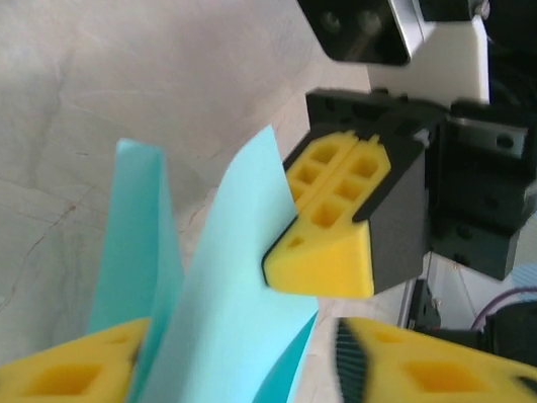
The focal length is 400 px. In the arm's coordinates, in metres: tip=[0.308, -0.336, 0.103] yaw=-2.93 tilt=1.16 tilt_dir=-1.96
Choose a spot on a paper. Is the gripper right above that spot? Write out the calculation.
Paper: at (140, 276)
Where the gripper would land: (64, 345)
Offset right in the picture: about 0.013 m
Offset up in the picture: about 0.024 m
Picture right, in the arm's axes = (cos(yaw), sin(yaw)) = (cos(-2.93), sin(-2.93)) = (-0.978, -0.210)
Picture up, in the arm's axes = (-sin(yaw), cos(yaw)) = (0.210, -0.978)
Move = offset right * picture right + offset up * picture up = 0.013 * (-0.978, -0.210) + 0.024 * (0.210, -0.978) = (-0.008, -0.026) m
Target = tip + move = (0.308, -0.336) + (-0.008, -0.026) = (0.300, -0.362) m
Distance to move = sqrt((-0.008)^2 + (-0.026)^2) = 0.027 m
Lined up (within 0.02 m)? 0.027 >= 0.02, so no
